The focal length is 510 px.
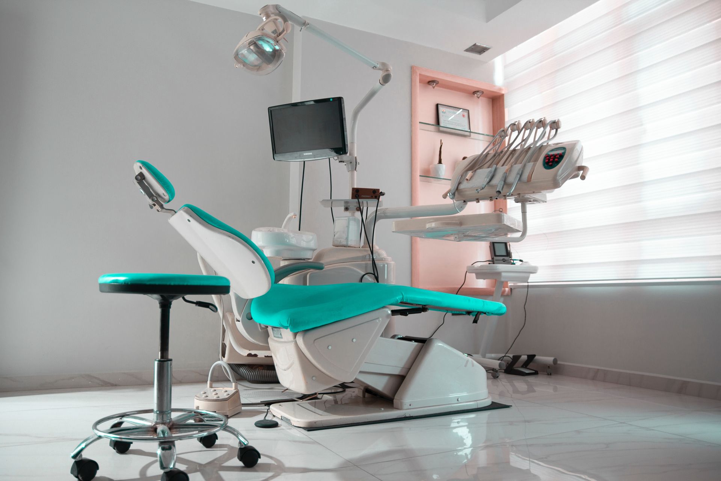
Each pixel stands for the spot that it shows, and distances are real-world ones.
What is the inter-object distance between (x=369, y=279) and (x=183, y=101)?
6.37 feet

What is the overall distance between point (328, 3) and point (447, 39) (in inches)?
41.7

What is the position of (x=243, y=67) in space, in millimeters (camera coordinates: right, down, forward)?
(-588, -867, 2553)

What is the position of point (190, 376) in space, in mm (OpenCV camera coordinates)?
(-1126, 901, 3381)

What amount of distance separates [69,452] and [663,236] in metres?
3.35

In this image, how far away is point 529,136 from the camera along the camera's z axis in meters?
2.21

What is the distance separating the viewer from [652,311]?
3201mm

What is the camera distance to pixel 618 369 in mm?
3369

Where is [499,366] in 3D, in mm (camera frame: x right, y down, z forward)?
(987, 897, 3623)

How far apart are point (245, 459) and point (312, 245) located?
50.9 inches

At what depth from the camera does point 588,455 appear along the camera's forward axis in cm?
175

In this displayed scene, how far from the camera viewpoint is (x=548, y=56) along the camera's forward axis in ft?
13.8

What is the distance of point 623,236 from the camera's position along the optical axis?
3459 millimetres

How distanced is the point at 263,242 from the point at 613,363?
2484 mm

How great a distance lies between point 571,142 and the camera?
6.83ft

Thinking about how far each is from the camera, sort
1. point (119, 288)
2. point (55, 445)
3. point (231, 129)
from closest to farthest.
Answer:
point (119, 288), point (55, 445), point (231, 129)

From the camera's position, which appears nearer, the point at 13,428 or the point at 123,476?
the point at 123,476

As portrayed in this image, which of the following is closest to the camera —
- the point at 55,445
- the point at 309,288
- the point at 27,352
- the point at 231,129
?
the point at 55,445

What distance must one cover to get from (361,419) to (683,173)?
8.19ft

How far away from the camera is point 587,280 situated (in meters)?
3.68

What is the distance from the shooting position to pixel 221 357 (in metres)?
2.80

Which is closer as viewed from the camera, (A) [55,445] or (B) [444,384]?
(A) [55,445]

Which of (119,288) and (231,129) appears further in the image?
(231,129)
